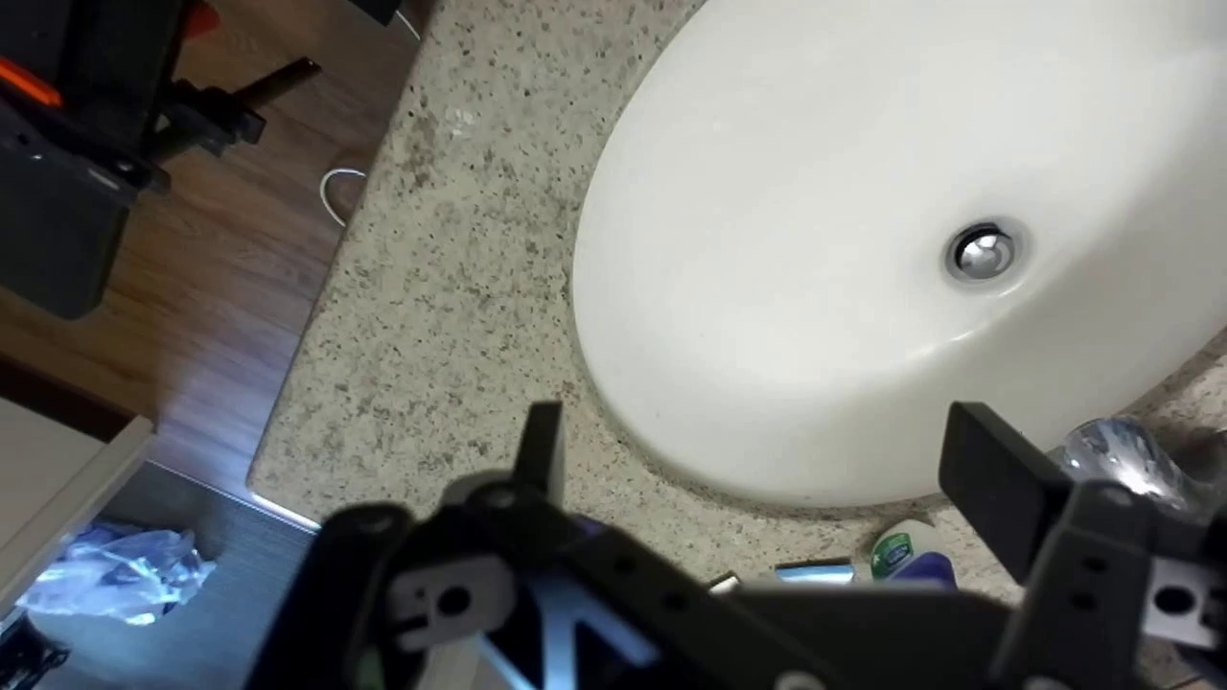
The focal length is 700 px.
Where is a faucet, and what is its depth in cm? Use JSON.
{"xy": [1116, 454], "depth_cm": 34.7}
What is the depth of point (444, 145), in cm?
34.9
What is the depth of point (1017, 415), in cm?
45.2
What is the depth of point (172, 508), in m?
1.923
